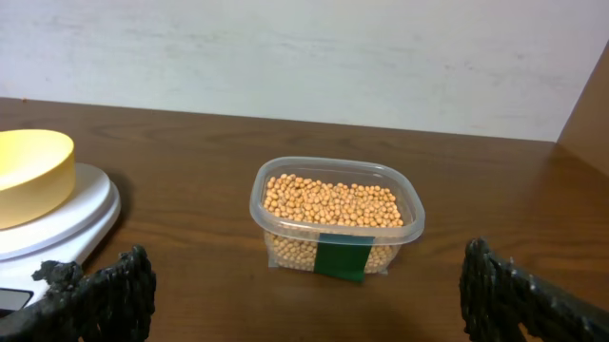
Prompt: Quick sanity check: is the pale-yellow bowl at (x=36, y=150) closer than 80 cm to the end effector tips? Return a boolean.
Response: True

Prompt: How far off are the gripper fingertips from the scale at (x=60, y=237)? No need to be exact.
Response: Estimated at 27 cm.

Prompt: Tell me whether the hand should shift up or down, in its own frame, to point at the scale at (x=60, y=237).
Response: Move the gripper down.

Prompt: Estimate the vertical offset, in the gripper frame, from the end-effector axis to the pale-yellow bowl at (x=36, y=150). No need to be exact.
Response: Go 4 cm down.

